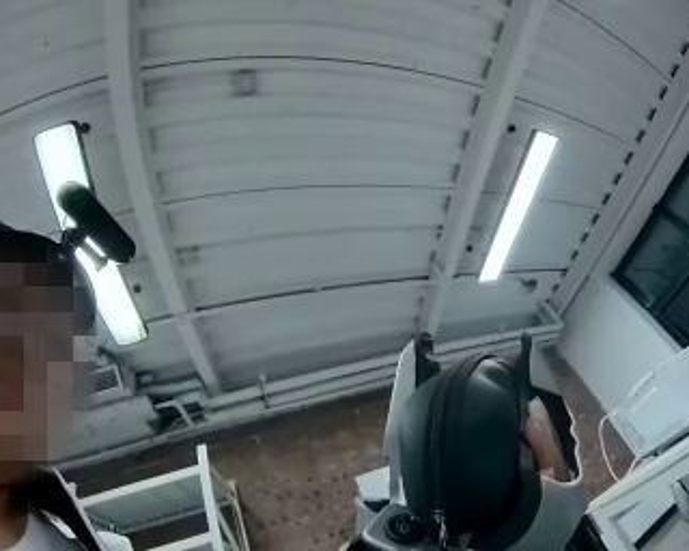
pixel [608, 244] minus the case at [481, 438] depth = 263 cm
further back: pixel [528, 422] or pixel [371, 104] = pixel [371, 104]
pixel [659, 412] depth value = 72 cm
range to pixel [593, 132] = 226 cm
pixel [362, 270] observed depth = 263 cm
